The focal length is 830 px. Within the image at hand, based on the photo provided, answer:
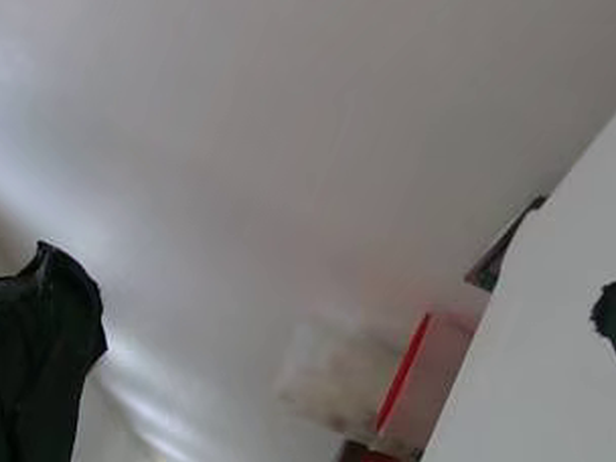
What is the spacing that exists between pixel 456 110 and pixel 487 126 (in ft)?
0.114

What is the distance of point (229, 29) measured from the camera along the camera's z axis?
2.846 feet

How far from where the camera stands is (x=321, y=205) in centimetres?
103.1

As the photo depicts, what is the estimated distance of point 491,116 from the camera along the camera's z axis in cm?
82.0

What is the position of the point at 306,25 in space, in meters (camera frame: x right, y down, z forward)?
(-0.001, -0.209, 0.829)

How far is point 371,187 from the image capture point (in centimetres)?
96.0

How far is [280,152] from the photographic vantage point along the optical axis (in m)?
0.982

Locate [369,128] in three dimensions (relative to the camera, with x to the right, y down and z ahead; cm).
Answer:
(6.6, -11.0, 88.9)

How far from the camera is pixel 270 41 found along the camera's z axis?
2.825 feet

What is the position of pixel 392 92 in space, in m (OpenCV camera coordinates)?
(0.086, -0.143, 0.844)

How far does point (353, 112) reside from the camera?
883mm

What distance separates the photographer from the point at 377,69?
0.834m

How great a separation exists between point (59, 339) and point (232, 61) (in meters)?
0.837

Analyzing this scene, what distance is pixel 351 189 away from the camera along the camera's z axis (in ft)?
3.210
